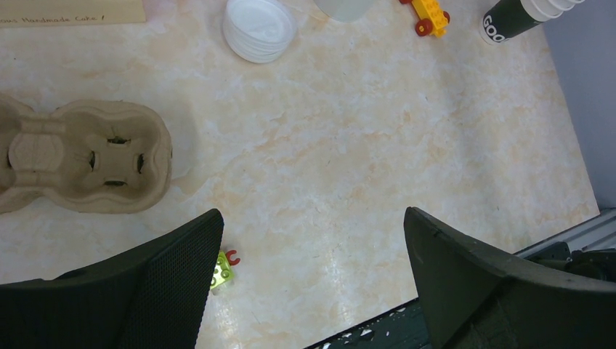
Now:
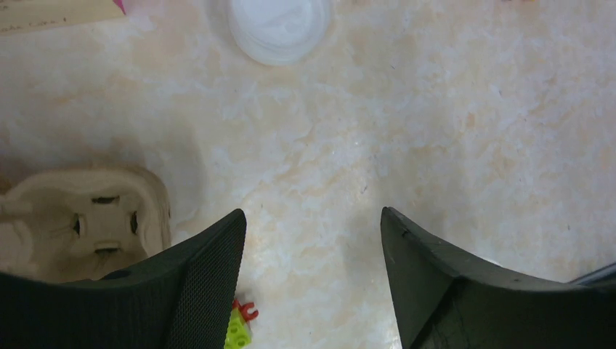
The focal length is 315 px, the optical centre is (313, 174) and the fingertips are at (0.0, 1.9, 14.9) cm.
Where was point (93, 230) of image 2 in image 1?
[104, 166]
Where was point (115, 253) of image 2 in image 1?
[121, 186]
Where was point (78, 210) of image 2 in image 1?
[94, 148]
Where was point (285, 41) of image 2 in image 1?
[267, 39]
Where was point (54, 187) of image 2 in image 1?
[88, 112]
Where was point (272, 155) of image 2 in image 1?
[253, 130]
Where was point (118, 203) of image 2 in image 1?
[129, 145]
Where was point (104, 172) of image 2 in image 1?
[130, 104]
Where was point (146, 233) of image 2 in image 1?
[156, 163]
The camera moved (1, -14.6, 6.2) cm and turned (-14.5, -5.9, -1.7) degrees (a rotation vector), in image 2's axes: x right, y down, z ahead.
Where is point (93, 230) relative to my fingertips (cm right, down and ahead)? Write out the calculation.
Match in image 1: (104, 166)
Lens distortion: small
With the camera's turn undone = (104, 166) rotated by (14.5, 5.9, 1.7) degrees = (142, 81)
Disparity in y = 81 - 230 = -149 px
Pixels from centre = 81 - 174 = -93 px
Depth = (focal length · move down - pixels from centre · move ahead) / disparity = (315 · (-14.6) - (-93) · 6.2) / (-149) = (-4599 - (-576.6)) / (-149) = -4022.4 / (-149) = 27.0 cm
Right of the camera ≈ -19.1 cm
Down from the camera ≈ 4.8 cm
From the fingertips = (right, down, depth) - fingertips = (-19.1, 4.8, 27.0) - (0.0, 1.9, 14.9) = (-19.1, 2.9, 12.1) cm
Between the fingers? no
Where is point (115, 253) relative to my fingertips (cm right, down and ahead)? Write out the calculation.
Match in image 1: (121, 186)
Lens distortion: small
With the camera's turn undone = (121, 186) rotated by (14.5, 5.9, 1.7) degrees = (160, 102)
Disparity in y = 102 - 253 = -151 px
Pixels from centre = 102 - 174 = -72 px
Depth = (focal length · move down - pixels from centre · move ahead) / disparity = (315 · (-14.6) - (-72) · 6.2) / (-151) = (-4599 - (-446.4)) / (-151) = -4152.6 / (-151) = 27.5 cm
Right of the camera ≈ -17.4 cm
Down from the camera ≈ 7.0 cm
From the fingertips = (right, down, depth) - fingertips = (-17.4, 7.0, 27.5) - (0.0, 1.9, 14.9) = (-17.4, 5.1, 12.6) cm
Between the fingers? no
